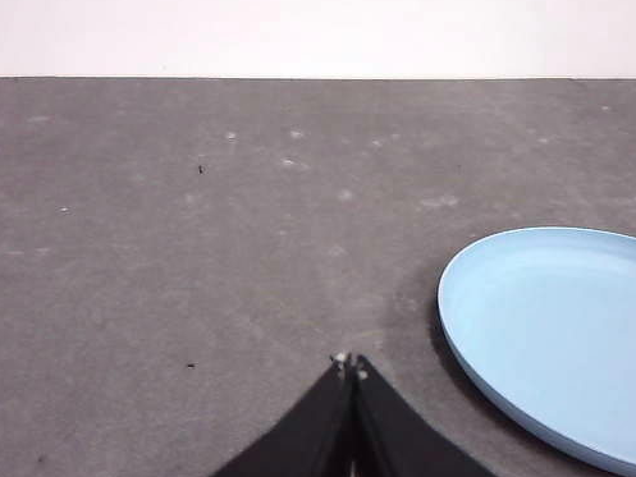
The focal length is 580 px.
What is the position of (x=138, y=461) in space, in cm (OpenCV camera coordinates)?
(-7.6, 9.5, 24.9)

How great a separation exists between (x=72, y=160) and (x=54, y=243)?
141 millimetres

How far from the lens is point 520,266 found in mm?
374

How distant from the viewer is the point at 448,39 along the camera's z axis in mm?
771

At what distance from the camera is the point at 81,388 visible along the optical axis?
0.284 metres

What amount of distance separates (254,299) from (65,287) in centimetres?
11.1

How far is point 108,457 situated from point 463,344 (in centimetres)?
18.3

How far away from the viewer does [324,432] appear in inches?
3.65

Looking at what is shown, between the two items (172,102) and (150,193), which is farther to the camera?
(172,102)

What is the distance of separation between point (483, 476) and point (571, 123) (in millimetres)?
662

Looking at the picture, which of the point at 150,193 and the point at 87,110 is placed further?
the point at 87,110

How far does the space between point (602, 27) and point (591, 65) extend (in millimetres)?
52

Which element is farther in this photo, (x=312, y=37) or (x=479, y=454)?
(x=312, y=37)

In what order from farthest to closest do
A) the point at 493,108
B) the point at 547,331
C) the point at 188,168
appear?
the point at 493,108 > the point at 188,168 > the point at 547,331

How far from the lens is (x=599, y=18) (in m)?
0.787

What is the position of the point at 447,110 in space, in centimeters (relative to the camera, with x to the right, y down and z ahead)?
(15.2, -15.1, 68.2)

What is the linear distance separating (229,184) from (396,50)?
1.272ft

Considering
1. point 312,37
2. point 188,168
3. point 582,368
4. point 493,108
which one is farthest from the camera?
point 312,37

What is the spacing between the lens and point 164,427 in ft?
0.869

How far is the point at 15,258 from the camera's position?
378 millimetres

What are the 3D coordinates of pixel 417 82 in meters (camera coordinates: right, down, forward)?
(0.132, -0.207, 0.771)

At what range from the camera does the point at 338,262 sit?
389mm

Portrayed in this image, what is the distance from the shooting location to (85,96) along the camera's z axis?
656mm
